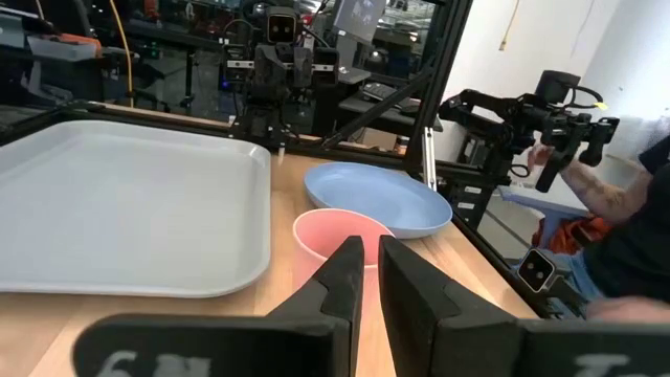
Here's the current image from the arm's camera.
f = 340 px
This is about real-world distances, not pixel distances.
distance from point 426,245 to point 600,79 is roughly 2156 millimeters
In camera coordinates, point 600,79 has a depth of 1949 millimeters.
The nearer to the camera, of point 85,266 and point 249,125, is point 85,266.
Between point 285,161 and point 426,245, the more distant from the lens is point 285,161.
